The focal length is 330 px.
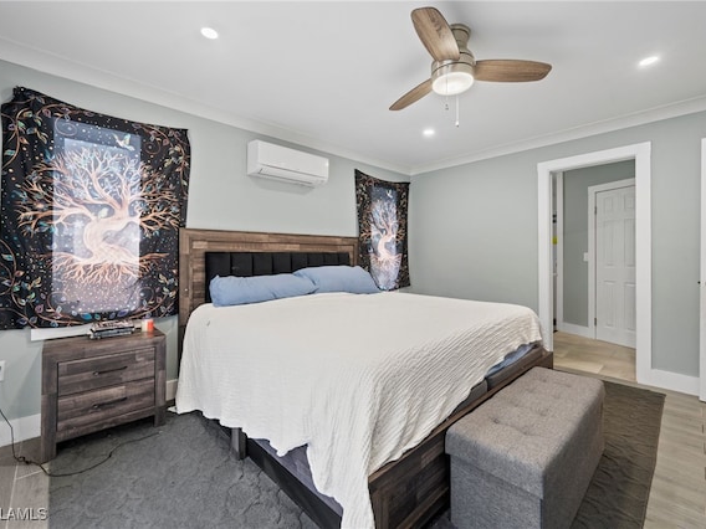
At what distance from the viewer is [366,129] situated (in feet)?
11.3

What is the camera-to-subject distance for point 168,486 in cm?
172

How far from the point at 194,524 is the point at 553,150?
431 centimetres

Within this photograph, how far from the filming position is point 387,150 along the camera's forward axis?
4.14 m

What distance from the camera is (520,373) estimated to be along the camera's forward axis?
2.17 metres

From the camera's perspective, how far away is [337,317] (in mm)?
2133

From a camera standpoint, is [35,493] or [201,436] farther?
[201,436]

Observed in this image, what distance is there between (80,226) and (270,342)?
173 cm

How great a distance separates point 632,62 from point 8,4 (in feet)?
12.2

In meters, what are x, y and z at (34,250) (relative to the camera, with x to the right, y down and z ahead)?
(-2.02, -0.09, 2.14)

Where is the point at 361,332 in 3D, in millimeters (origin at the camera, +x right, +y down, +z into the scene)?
(43, 350, 1714)

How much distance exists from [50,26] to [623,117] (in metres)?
4.42

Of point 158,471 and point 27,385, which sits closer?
point 158,471

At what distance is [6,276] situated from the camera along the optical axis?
2.07m

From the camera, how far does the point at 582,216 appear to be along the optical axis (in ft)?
15.8

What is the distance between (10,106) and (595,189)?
6.07 metres

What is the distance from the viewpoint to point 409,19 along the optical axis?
1.83 m

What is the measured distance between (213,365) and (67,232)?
1364 millimetres

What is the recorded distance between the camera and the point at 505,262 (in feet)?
13.1

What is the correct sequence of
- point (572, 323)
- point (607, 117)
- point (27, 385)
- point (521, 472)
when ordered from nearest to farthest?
point (521, 472)
point (27, 385)
point (607, 117)
point (572, 323)

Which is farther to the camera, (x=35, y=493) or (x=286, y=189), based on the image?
(x=286, y=189)

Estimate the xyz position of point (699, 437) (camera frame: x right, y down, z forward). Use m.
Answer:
(2.27, 1.14, 2.13)

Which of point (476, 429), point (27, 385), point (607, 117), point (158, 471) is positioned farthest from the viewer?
point (607, 117)
